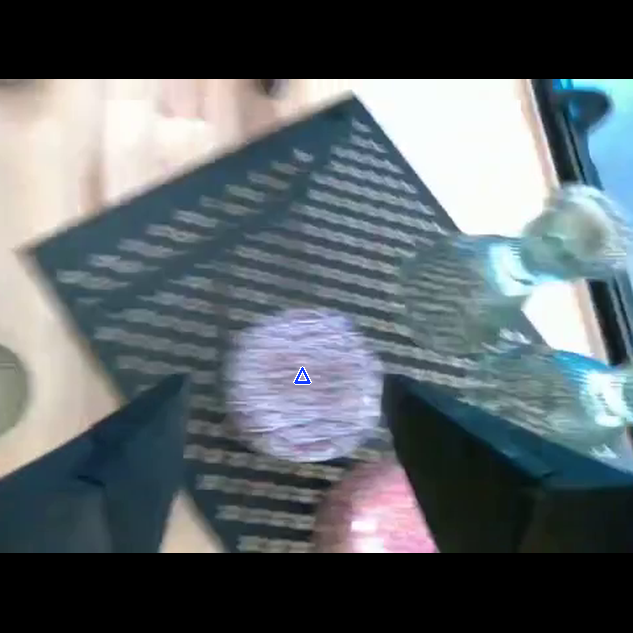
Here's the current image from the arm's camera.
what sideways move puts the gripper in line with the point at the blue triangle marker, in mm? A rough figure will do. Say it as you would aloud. Eight millimetres to the right.
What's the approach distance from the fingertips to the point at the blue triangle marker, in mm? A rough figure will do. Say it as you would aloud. Fifty-one millimetres.
